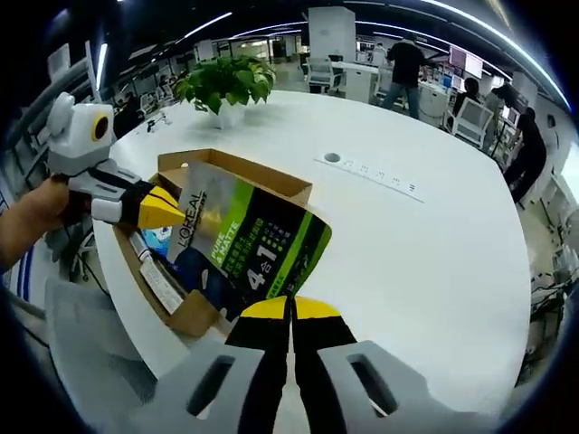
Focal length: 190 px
Prompt: I'm trying to tell which is farther from the camera, the point at (x=370, y=316) or the open shoe box @ (x=186, y=311).
Response: The point at (x=370, y=316)

Prompt: I'm trying to tell which is farther from the camera, the pouch @ (x=249, y=249) or the potted plant @ (x=223, y=85).
Response: The potted plant

Prompt: I'm trying to tell which is farther from the camera, the point at (x=444, y=249) or the point at (x=408, y=209).
Response: The point at (x=408, y=209)

